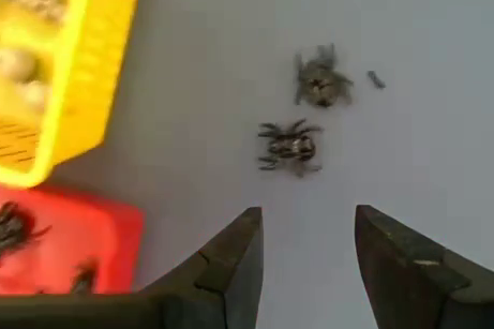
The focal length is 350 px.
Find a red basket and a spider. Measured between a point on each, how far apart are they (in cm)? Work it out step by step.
Red basket: pixel (107, 229), depth ~ 11.9 cm
Spider: pixel (324, 85), depth ~ 16.8 cm
Gap across the image ~ 10.1 cm
Depth gap = 16.8 - 11.9 = 4.9 cm
Distance = sqrt(gap across the image**2 + depth gap**2) = sqrt(10.1**2 + 4.9**2) = 11.2 cm
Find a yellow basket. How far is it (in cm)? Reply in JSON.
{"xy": [0, 143], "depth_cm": 14.3}
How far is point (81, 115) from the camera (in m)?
0.137
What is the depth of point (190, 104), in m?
0.173
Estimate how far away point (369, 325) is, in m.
0.173
